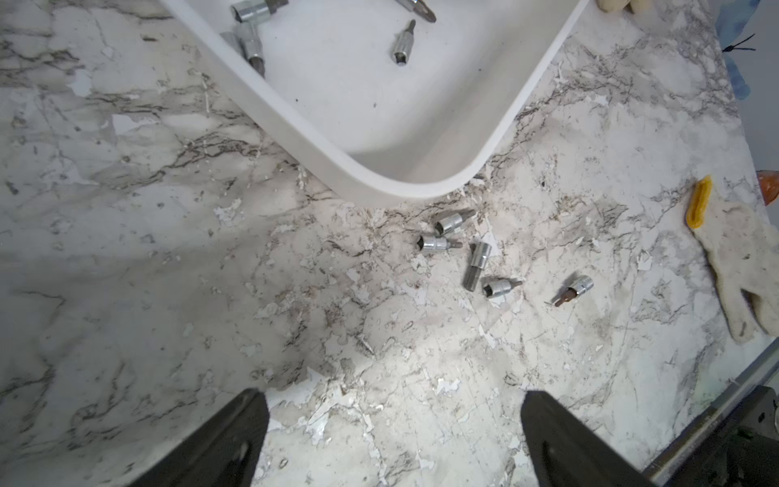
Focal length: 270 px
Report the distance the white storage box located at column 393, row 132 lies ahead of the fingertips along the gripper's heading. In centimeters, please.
13.4 cm.
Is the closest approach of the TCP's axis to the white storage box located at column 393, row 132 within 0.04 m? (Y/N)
N.
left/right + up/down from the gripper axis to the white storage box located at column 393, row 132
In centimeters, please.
0.1 cm right, 7.0 cm up.
